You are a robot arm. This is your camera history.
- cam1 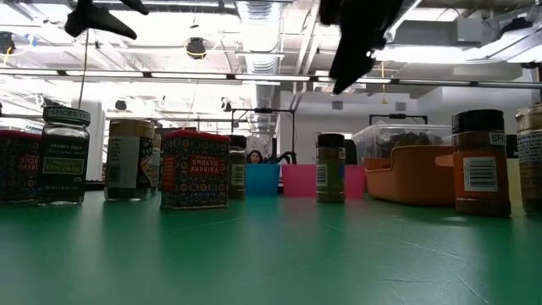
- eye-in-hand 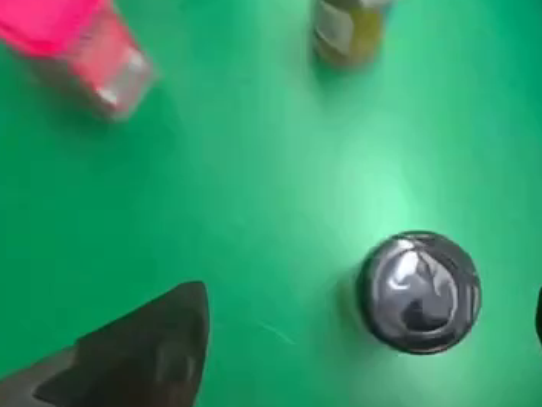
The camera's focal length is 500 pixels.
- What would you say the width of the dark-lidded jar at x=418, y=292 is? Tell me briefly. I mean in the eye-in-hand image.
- Around 1.7 inches across.
